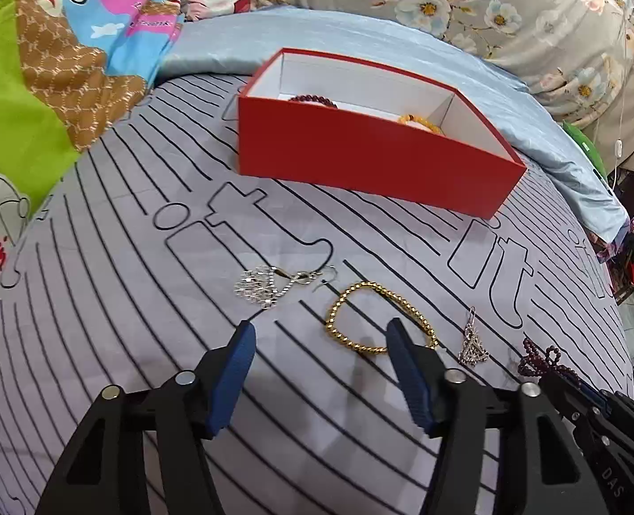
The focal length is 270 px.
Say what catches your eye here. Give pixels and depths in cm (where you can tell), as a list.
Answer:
- silver earring (270, 285): 15.2 cm
- purple bracelet (314, 100)
- red box (363, 163): 18.5 cm
- orange bracelet (417, 120)
- gold bead bracelet (377, 317)

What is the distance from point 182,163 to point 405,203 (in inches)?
7.36

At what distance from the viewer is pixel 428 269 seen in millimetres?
175

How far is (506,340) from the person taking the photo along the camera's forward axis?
15.3 cm

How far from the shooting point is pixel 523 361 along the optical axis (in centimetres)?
13.9

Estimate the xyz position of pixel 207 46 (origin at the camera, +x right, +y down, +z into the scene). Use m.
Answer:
(-0.181, -0.346, 0.324)

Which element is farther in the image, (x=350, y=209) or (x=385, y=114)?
(x=385, y=114)

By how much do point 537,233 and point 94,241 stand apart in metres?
0.406

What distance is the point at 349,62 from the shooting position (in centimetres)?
26.6

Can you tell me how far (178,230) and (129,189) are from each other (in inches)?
2.71

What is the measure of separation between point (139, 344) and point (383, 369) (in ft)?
0.430

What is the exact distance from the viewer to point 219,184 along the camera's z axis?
19.1cm

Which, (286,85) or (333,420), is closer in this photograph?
(333,420)

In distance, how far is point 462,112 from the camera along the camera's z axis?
26.6 cm

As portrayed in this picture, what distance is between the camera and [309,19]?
2.075ft

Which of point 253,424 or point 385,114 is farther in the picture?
point 385,114

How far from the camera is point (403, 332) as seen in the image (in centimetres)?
10.6

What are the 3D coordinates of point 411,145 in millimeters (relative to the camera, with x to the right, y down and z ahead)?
(64, -76, 168)
